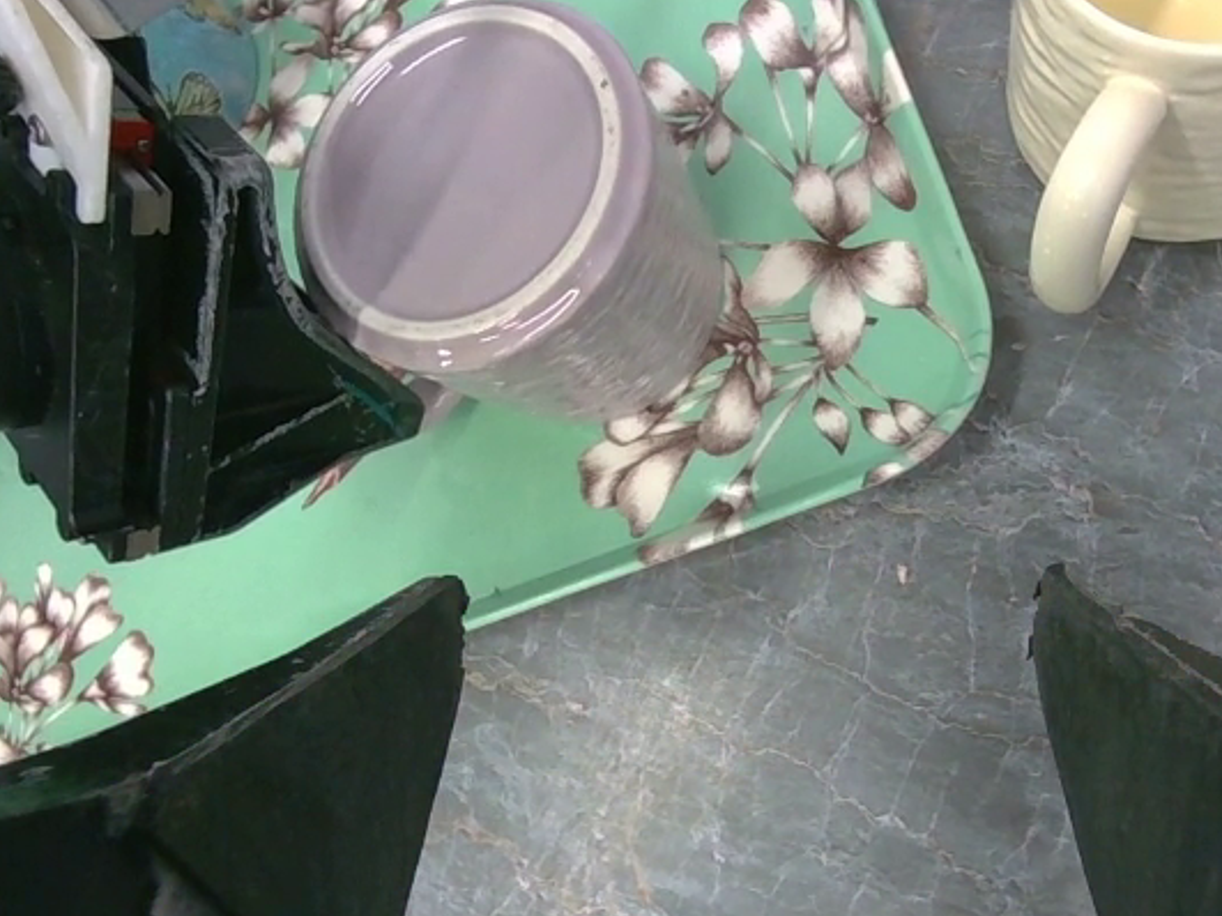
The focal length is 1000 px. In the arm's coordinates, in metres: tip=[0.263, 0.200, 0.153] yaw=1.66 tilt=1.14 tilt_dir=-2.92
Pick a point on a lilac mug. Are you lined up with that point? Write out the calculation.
Lilac mug: at (477, 182)
Going straight down, the gripper lands at: (885, 654)
Offset right in the image: about -0.085 m
Offset up in the image: about 0.112 m
Image right, in the arm's axes = (cos(yaw), sin(yaw)) = (cos(1.66), sin(1.66)) = (-0.089, 0.996)
Image up, in the arm's axes = (-sin(yaw), cos(yaw)) = (-0.996, -0.089)
Move = offset right * image right + offset up * image up = -0.085 * (-0.089, 0.996) + 0.112 * (-0.996, -0.089) = (-0.104, -0.095) m
New position = tip + move = (0.263, 0.200) + (-0.104, -0.095) = (0.159, 0.105) m
Length of the move = sqrt((-0.104)^2 + (-0.095)^2) = 0.141 m
Lined up (within 0.02 m)? 0.141 >= 0.02, so no
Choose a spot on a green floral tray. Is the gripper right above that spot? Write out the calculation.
Green floral tray: at (477, 516)
Going straight down, the gripper lands at: (885, 654)
Offset right in the image: about -0.131 m
Offset up in the image: about 0.046 m
Image right, in the arm's axes = (cos(yaw), sin(yaw)) = (cos(1.66), sin(1.66)) = (-0.089, 0.996)
Image up, in the arm's axes = (-sin(yaw), cos(yaw)) = (-0.996, -0.089)
Move = offset right * image right + offset up * image up = -0.131 * (-0.089, 0.996) + 0.046 * (-0.996, -0.089) = (-0.034, -0.135) m
New position = tip + move = (0.263, 0.200) + (-0.034, -0.135) = (0.229, 0.065) m
Length of the move = sqrt((-0.034)^2 + (-0.135)^2) = 0.139 m
Lined up (within 0.02 m)? 0.139 >= 0.02, so no
